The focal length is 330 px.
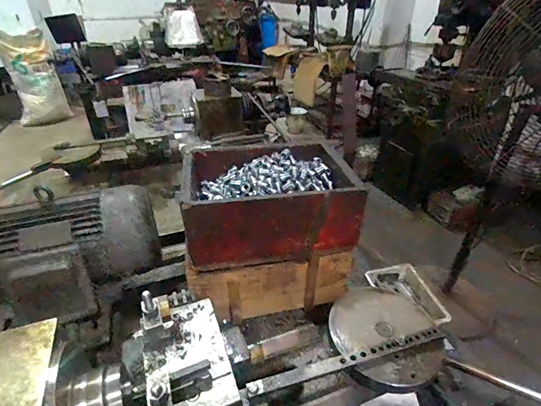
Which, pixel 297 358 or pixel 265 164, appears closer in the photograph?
pixel 297 358

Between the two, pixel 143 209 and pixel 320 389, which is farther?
pixel 143 209

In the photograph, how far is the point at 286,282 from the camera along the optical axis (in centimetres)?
71.5

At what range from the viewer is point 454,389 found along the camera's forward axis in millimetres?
627

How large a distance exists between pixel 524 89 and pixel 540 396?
960mm

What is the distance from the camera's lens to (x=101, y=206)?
0.65 m

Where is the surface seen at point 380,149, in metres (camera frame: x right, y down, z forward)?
(0.849, -0.414, 2.566)

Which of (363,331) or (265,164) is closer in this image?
(363,331)

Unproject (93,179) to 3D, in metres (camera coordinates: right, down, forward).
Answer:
(-0.674, -0.089, 1.264)

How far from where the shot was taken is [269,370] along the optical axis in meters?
0.57

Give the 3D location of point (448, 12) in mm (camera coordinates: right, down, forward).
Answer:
(1012, -1079, 1881)

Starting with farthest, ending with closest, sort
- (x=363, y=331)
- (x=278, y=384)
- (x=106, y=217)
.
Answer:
(x=106, y=217), (x=363, y=331), (x=278, y=384)

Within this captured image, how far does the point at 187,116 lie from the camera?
1.29m

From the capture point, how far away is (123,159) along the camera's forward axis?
1260 millimetres

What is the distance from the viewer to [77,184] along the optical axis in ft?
4.18

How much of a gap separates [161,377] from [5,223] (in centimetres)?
43.0

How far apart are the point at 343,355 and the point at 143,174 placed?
1.07 m

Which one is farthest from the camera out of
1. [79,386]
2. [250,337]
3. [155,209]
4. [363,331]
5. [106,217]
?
[155,209]

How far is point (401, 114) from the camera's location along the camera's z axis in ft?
7.49

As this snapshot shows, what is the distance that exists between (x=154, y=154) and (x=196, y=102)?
0.26 meters

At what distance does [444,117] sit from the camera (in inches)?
83.35

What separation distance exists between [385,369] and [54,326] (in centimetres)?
48.2

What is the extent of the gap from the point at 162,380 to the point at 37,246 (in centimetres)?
36.4
